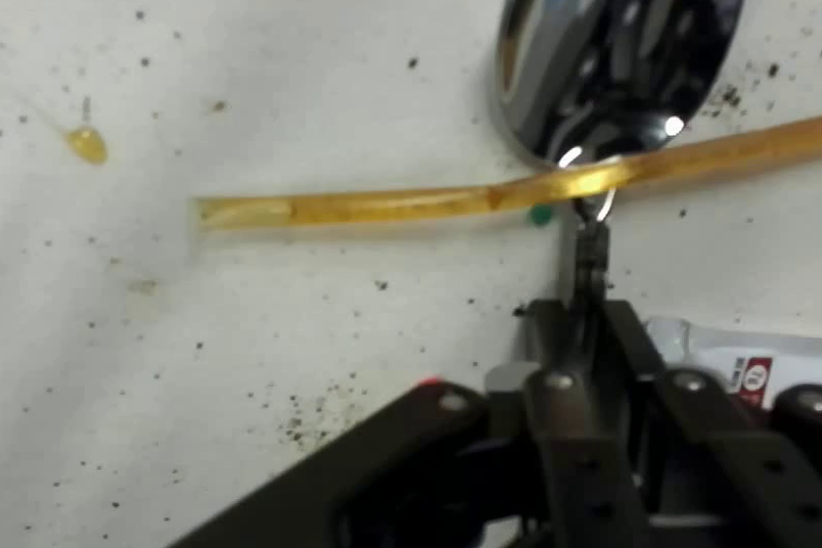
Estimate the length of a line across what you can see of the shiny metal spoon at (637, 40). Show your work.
Actual size ~ 4.3 cm
Endpoints: (495, 40), (732, 40)
Size in pixels = 732 - 495 = 237 px
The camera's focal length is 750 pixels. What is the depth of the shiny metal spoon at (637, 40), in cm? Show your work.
Distance = focal length * actual size / size in pixels = 750 * 4.3 / 237 = 13.6 cm
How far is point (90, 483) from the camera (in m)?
0.168
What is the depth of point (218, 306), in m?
0.153
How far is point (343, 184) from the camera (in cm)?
14.6
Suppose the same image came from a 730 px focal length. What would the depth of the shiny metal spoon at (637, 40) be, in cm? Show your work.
Distance = focal length * actual size / size in pixels = 730 * 4.3 / 237 = 13.2 cm
